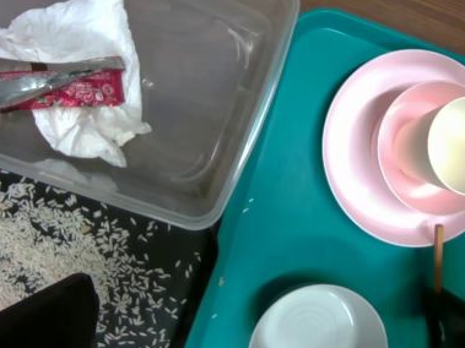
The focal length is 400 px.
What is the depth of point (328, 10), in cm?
37.0
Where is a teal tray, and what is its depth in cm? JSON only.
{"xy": [292, 242], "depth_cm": 37.5}
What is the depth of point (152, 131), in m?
0.355
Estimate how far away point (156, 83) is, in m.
0.356
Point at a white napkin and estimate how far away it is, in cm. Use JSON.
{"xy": [76, 31], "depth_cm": 31.8}
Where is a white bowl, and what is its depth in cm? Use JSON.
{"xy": [319, 336], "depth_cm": 37.4}
